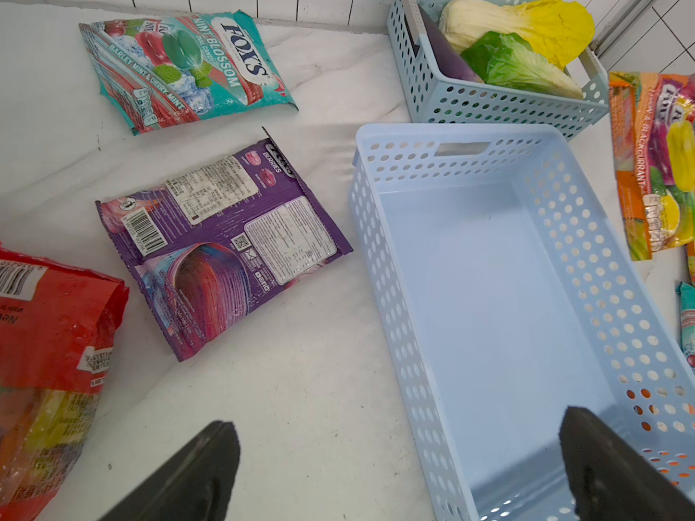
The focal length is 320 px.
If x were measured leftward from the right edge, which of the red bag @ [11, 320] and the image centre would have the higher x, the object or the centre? The object
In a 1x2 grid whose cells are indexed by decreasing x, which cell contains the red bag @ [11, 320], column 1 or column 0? Column 1
